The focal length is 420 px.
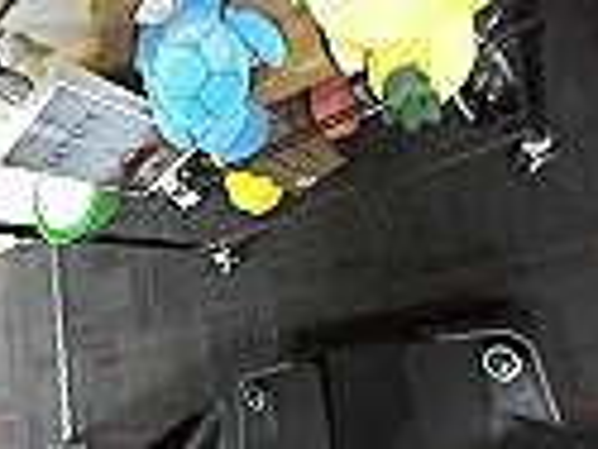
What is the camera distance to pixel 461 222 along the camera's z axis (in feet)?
3.481

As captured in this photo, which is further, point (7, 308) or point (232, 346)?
point (7, 308)

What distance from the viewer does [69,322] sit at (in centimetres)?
179.7

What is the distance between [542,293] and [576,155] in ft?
1.056

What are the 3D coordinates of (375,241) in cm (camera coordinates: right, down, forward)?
(21.1, 4.7, 116.5)

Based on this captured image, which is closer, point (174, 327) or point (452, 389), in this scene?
point (452, 389)

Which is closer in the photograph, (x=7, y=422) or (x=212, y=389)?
(x=212, y=389)

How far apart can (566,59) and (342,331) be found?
872 mm

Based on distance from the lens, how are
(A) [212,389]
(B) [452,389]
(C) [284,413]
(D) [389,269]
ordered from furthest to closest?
1. (A) [212,389]
2. (D) [389,269]
3. (C) [284,413]
4. (B) [452,389]

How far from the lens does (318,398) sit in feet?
2.935

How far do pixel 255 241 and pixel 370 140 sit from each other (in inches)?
18.94

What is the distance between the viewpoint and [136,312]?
159.2 cm

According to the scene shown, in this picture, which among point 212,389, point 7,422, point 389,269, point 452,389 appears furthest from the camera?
point 7,422

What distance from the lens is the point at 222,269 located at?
133.6 cm

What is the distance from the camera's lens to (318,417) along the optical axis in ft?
2.899

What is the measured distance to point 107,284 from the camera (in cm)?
169.9

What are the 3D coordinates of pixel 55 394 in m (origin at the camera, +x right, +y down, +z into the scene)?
(-1.062, 0.740, 1.769)

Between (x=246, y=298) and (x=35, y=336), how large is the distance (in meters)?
1.221

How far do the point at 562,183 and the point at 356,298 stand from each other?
568 millimetres

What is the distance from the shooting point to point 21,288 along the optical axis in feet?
6.570

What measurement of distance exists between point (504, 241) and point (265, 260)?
68.2cm

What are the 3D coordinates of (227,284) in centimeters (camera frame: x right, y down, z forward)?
(-24.2, 20.1, 139.6)

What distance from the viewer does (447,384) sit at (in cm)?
77.1
